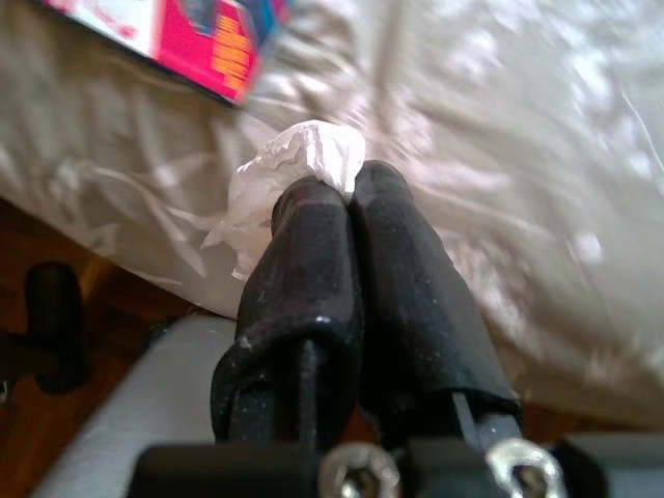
> distance from the crumpled white tissue at [296, 167] to the magazine at [177, 35]?
Looks like 16.4 cm.
> How far apart are the spot at [266, 21] and the spot at [430, 147] in real space, point to point?
It comes to 11.4 cm.
> Estimate the distance between the camera and the spot at [266, 21].
About 21.9 cm.
> Distance from camera to the crumpled white tissue at [296, 167]: does it exceed 4.4 cm? Answer yes or no.
yes
> Which one is deeper in the image, the magazine at [177, 35] or the spot at [564, 479]?
The more distant is the magazine at [177, 35].
